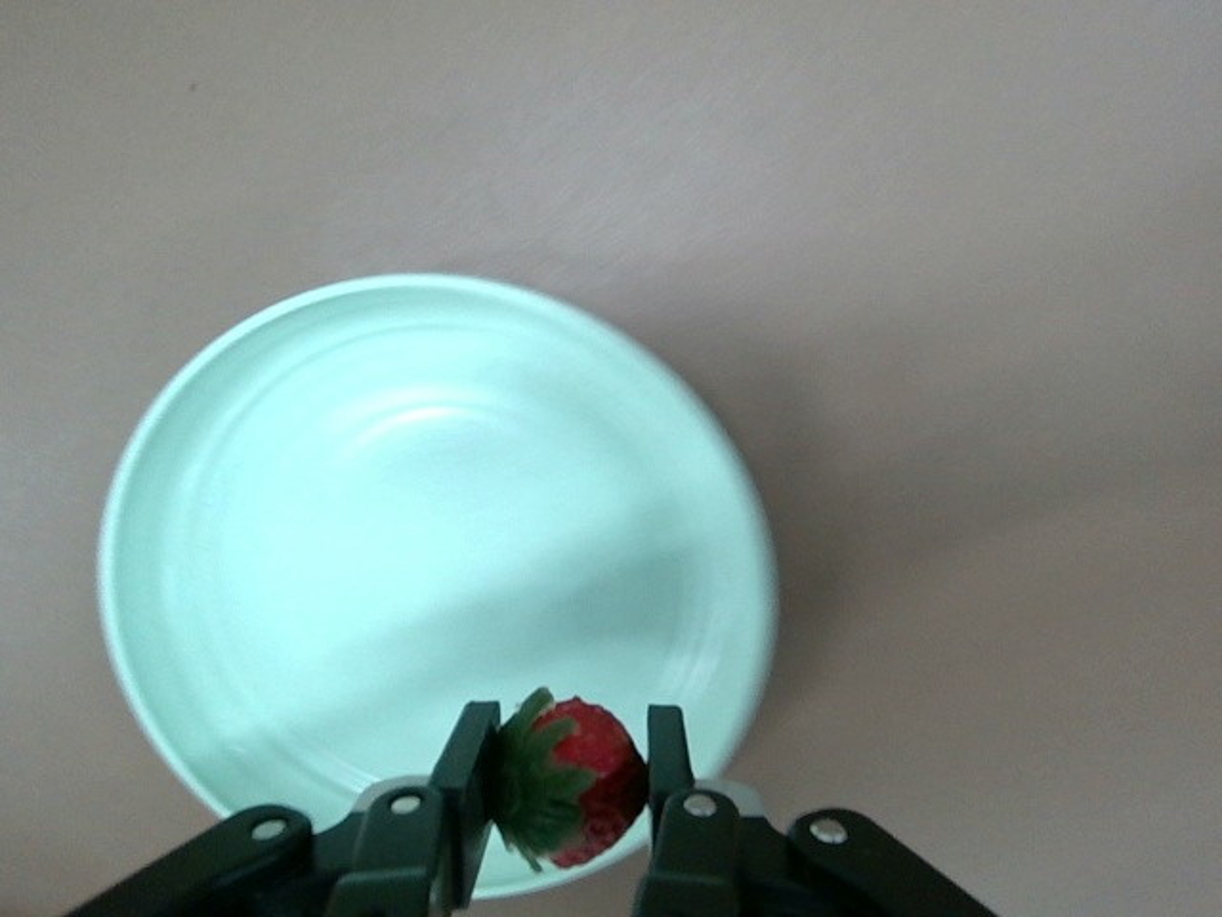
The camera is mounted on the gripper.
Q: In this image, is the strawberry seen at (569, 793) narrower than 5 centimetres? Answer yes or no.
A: Yes
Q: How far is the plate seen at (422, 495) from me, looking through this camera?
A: Roughly 22.9 centimetres.
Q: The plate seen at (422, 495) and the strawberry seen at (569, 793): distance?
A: Estimated: 12.1 centimetres.
